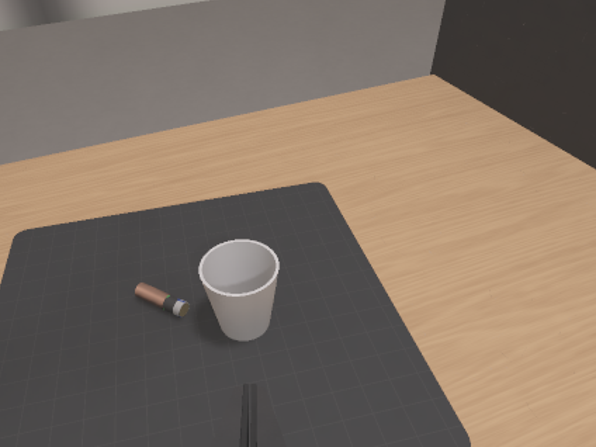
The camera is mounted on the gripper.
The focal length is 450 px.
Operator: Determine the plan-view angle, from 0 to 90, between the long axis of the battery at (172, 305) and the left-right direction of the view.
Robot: approximately 27 degrees
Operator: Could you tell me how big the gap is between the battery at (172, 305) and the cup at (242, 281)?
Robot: approximately 3.6 centimeters
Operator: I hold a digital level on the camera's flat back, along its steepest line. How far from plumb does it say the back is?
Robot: approximately 39 degrees
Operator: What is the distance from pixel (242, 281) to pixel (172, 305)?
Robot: approximately 8.2 centimeters
